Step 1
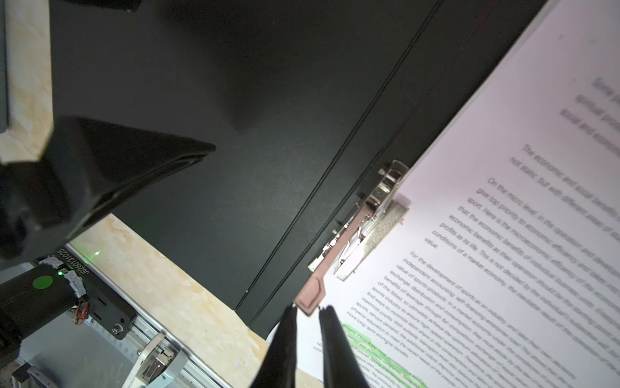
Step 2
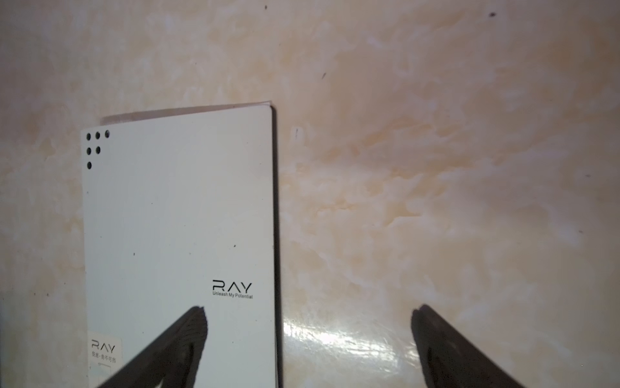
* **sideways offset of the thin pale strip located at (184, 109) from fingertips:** left 125 millimeters
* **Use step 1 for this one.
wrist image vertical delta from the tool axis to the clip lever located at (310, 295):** up 5 millimeters
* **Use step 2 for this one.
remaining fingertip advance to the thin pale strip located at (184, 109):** 177 millimeters
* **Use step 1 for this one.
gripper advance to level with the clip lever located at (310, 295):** 7 millimeters
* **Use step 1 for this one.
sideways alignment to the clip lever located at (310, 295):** right 2 millimeters
